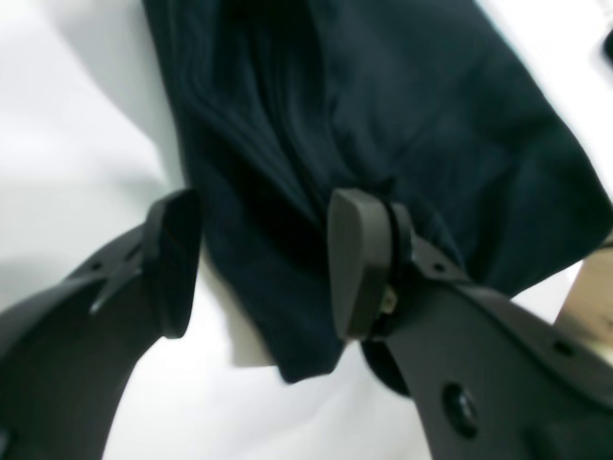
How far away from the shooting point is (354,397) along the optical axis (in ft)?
0.644

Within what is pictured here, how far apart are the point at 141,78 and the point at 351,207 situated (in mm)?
108

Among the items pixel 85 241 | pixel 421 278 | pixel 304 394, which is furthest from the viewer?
pixel 304 394

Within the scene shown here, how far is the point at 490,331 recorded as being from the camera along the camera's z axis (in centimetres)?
6.5

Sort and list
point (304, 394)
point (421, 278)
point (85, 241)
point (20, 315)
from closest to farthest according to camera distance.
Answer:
point (20, 315) < point (421, 278) < point (85, 241) < point (304, 394)

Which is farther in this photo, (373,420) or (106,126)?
(373,420)

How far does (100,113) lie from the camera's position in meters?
0.128

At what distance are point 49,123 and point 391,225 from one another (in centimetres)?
12.4

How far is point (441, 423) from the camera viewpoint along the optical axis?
0.255 ft

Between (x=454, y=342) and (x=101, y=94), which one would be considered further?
(x=101, y=94)

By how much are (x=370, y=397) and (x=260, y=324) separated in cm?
9.2

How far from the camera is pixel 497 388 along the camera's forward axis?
6.4cm

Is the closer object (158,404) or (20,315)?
(20,315)

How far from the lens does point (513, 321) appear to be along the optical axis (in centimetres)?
6.5

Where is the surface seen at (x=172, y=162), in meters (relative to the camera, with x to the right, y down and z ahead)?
(-0.055, -0.028, 0.138)

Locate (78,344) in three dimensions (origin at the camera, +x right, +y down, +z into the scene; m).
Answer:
(-0.045, 0.023, 0.064)

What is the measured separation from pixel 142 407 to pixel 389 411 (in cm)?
14.6

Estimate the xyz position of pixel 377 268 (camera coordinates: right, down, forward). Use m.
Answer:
(0.017, 0.009, 0.085)

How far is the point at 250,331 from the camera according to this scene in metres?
0.158

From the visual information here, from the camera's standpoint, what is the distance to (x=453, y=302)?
0.243 ft

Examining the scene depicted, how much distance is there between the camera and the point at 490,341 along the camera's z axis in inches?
2.56

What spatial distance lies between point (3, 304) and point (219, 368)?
8.5cm
